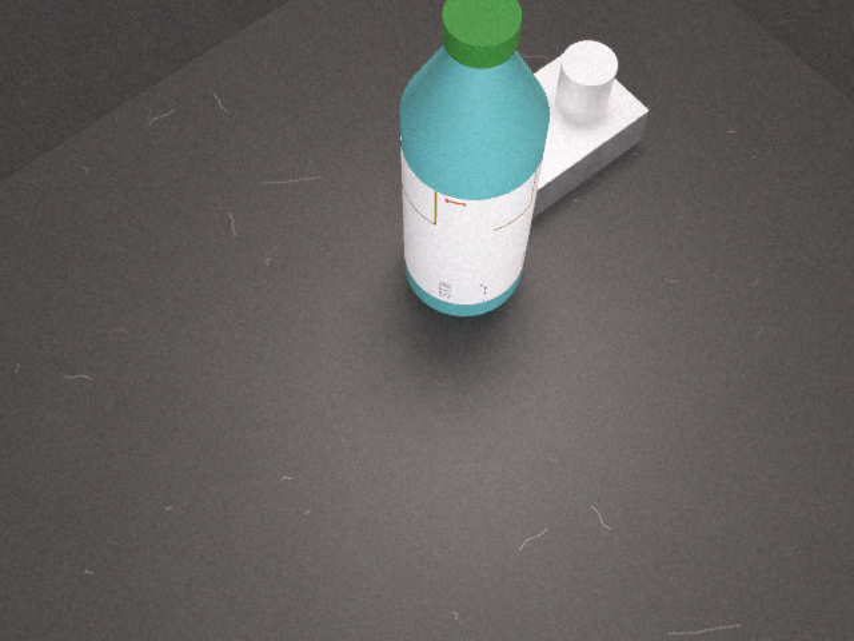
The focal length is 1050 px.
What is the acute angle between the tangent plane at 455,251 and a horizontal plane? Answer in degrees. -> 90
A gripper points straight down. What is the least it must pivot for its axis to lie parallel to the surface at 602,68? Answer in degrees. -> 90
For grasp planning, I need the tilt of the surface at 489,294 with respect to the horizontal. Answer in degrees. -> 90
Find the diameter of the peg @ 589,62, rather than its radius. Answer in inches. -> 1
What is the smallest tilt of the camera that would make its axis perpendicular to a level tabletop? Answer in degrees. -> 25
